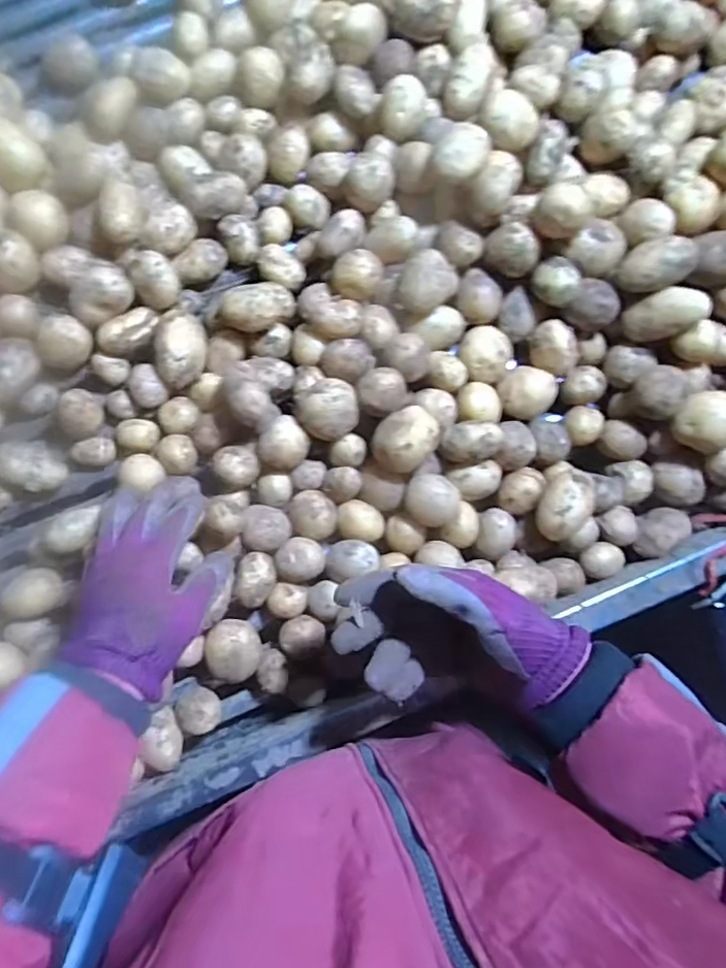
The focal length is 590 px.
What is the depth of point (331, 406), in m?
0.479
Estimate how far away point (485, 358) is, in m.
0.502
